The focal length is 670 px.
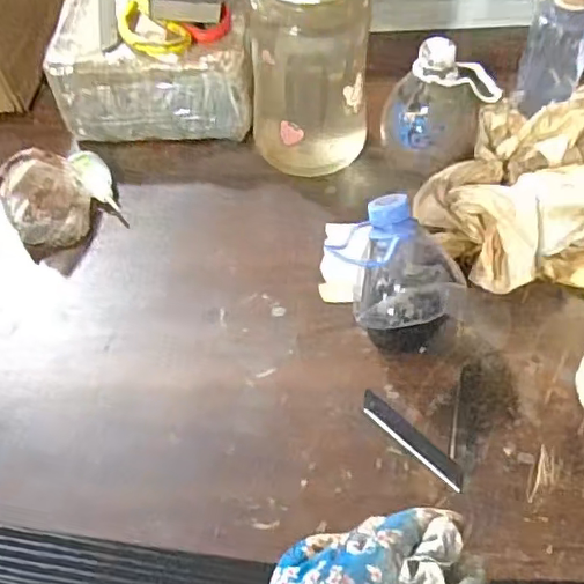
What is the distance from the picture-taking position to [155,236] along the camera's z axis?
2.087ft

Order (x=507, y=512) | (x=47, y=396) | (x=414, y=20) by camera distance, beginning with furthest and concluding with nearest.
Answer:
(x=414, y=20) > (x=47, y=396) > (x=507, y=512)

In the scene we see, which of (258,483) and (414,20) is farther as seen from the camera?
(414,20)

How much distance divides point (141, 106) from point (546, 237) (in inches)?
15.89

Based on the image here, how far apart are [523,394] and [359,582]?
0.282 metres

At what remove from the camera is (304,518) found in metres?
0.479

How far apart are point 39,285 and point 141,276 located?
0.302ft

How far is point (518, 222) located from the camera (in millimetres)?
577

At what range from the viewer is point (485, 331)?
56.8 centimetres

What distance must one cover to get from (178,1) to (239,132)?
0.134 meters

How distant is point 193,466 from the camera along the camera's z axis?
1.652 feet

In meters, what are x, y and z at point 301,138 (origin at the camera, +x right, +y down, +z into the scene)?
(0.009, -0.144, 0.627)

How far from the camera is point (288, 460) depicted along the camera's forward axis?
503mm

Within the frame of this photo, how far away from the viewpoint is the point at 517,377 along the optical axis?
0.542 meters

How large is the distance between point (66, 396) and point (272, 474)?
0.589ft

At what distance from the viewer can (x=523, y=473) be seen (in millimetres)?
493

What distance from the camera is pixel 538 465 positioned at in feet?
1.627

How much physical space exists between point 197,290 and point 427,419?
9.01 inches

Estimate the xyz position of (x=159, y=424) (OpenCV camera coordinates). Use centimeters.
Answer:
(-10.5, 10.5, 52.1)

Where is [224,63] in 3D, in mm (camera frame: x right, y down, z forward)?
(-63, -215, 631)

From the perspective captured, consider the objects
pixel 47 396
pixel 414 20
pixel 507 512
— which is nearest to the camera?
pixel 507 512

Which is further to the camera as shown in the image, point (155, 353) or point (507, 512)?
point (155, 353)
